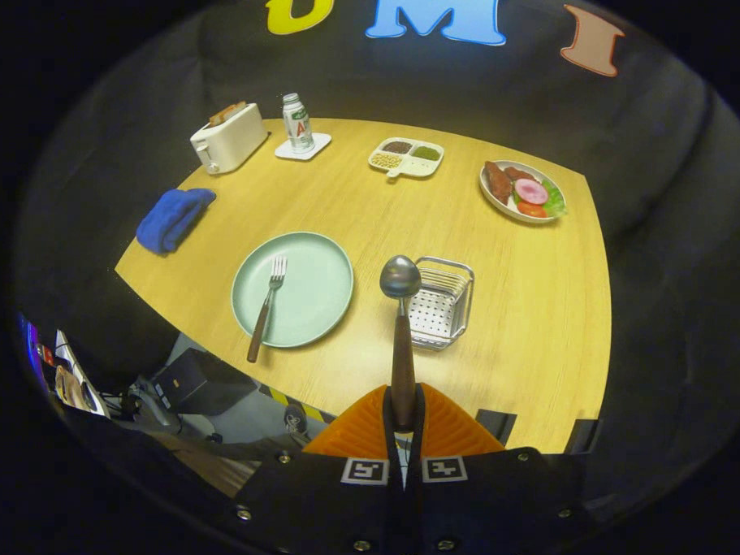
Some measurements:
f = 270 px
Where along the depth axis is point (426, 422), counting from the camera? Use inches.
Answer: 3.7 in.
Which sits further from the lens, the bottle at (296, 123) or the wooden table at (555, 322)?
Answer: The bottle.
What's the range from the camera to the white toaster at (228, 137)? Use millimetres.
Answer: 528 mm.
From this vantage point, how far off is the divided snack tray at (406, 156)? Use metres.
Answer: 0.555 m.
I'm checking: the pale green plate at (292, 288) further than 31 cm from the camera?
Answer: Yes.
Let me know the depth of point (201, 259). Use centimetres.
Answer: 47.2 cm.
